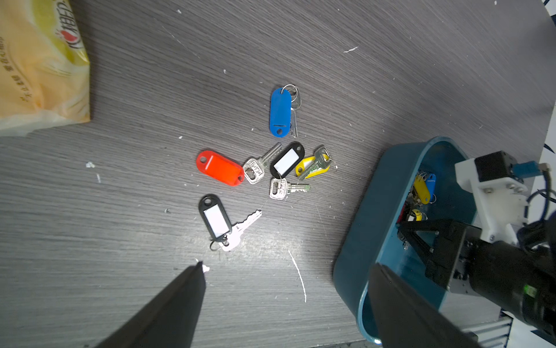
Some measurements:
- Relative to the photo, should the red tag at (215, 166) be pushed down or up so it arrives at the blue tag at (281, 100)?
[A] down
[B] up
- B
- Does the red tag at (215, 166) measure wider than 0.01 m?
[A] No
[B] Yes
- B
